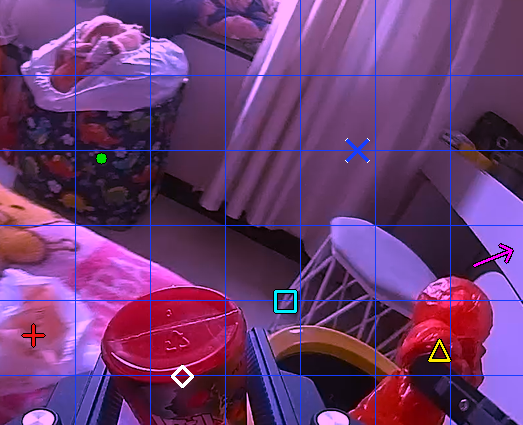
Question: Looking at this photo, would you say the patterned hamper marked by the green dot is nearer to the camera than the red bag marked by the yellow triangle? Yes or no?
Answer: no

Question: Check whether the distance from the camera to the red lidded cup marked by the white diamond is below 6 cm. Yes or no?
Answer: no

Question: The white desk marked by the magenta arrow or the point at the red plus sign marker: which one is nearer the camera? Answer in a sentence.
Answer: The point at the red plus sign marker is the nearer one.

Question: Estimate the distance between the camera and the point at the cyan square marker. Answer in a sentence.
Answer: I'd estimate 109.3 cm.

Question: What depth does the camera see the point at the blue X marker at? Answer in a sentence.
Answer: The point at the blue X marker sits about 140.2 cm away.

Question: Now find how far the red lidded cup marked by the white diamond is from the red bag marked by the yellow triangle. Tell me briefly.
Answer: Around 15.9 cm.

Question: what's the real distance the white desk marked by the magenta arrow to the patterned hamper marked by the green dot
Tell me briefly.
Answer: ~111.0 cm

